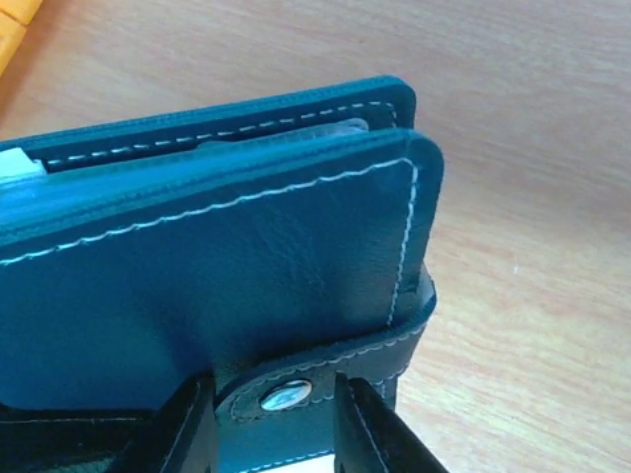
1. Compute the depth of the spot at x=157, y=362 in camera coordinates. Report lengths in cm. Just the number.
8.2
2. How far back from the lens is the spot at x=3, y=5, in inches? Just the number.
13.4
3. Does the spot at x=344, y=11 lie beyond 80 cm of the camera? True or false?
False.
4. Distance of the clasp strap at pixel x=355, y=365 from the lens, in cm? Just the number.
9.9
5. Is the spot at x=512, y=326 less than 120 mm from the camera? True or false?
False.
